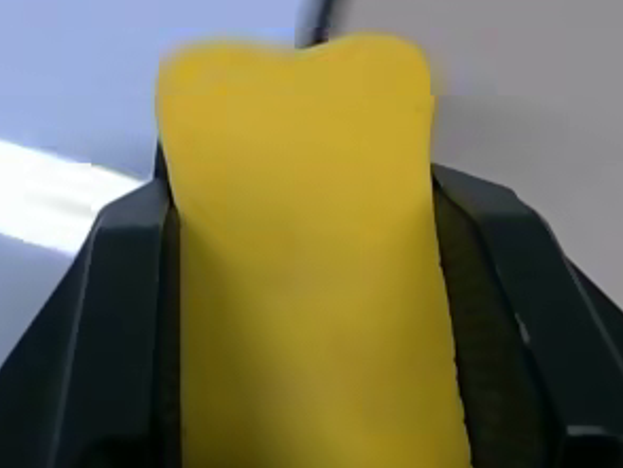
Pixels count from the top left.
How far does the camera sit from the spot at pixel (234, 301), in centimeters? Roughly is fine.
About 9 cm.
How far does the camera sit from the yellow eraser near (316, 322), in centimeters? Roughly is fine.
About 9 cm.
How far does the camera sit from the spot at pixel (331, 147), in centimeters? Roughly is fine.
About 10 cm.
